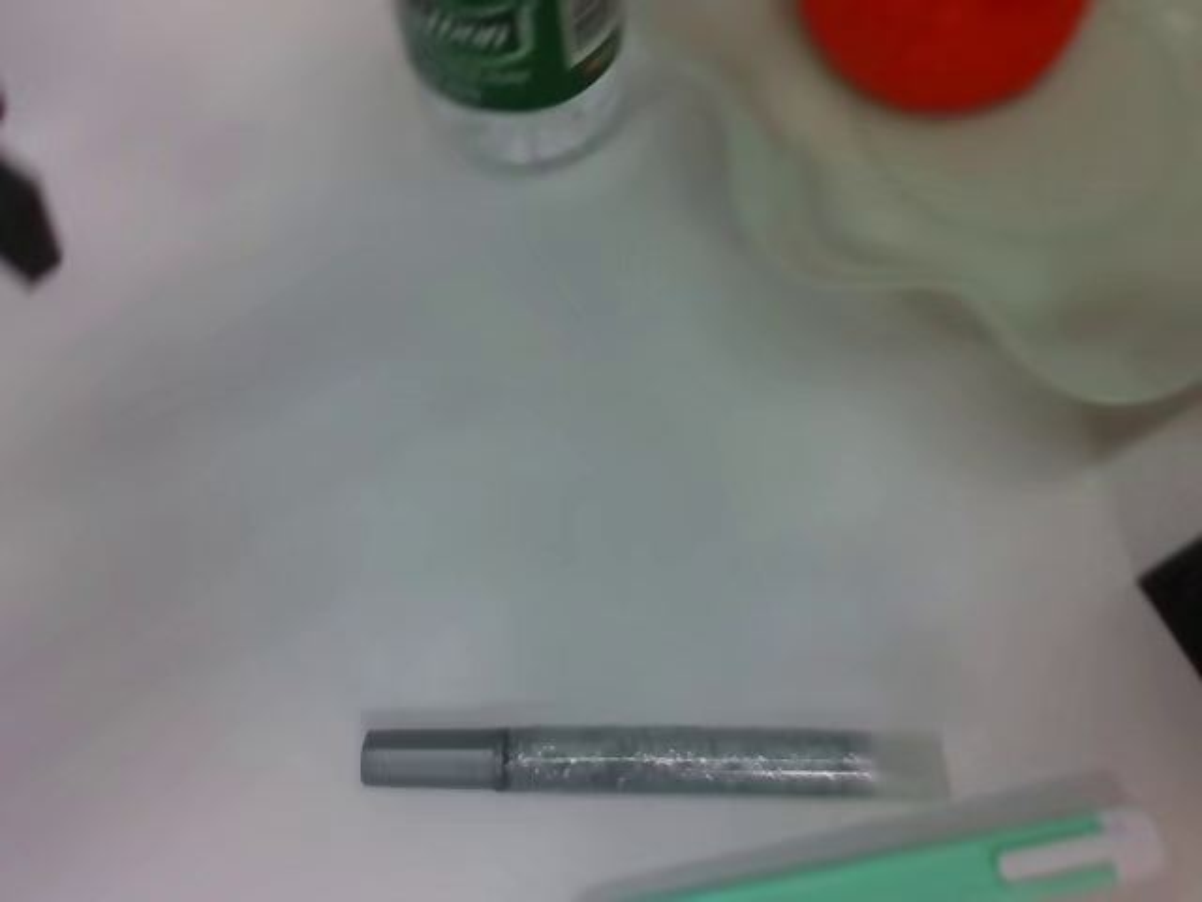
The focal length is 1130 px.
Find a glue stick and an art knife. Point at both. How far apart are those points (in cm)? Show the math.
Glue stick: pixel (650, 756), depth ~ 25.5 cm
Art knife: pixel (900, 863), depth ~ 24.9 cm
Offset across the image ~ 5.8 cm
Depth offset = 25.5 - 24.9 = 0.6 cm
Distance = sqrt(offset across the image**2 + depth offset**2) = sqrt(5.8**2 + 0.6**2) = 5.8 cm
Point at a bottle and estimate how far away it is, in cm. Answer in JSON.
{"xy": [511, 64], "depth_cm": 27.9}
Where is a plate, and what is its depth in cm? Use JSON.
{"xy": [975, 245], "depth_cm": 30.9}
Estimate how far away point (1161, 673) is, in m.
0.27
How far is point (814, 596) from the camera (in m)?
0.28
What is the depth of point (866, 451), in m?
0.29
